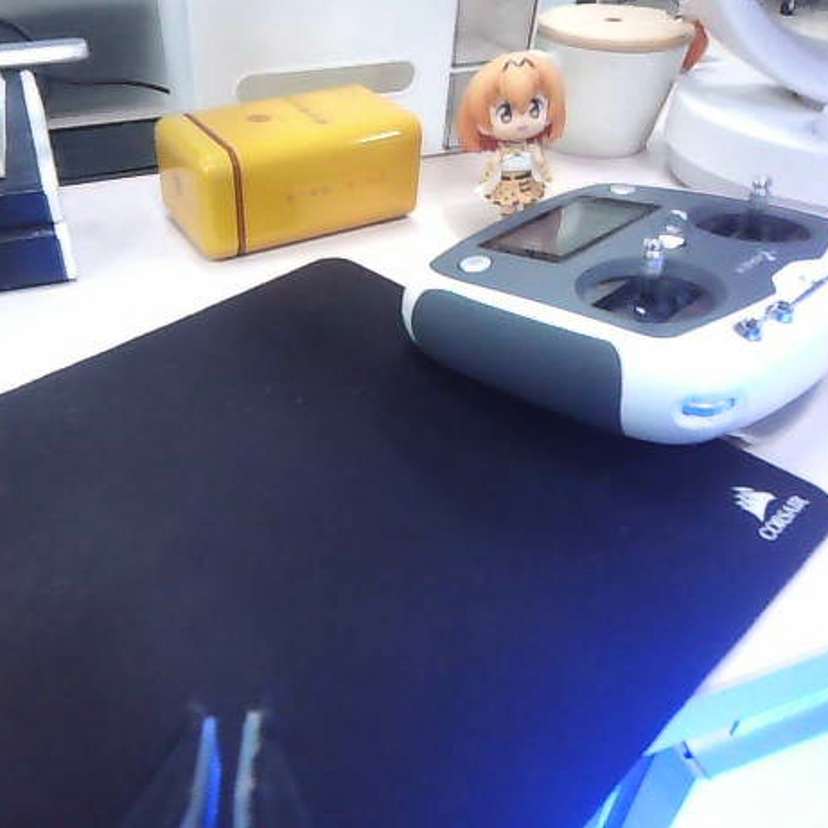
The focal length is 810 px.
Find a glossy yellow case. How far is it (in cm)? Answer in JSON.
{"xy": [286, 167], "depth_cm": 44.0}
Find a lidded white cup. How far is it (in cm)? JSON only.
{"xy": [615, 76], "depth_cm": 53.4}
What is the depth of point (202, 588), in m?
0.267
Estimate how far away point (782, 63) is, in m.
0.480
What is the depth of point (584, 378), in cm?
30.1
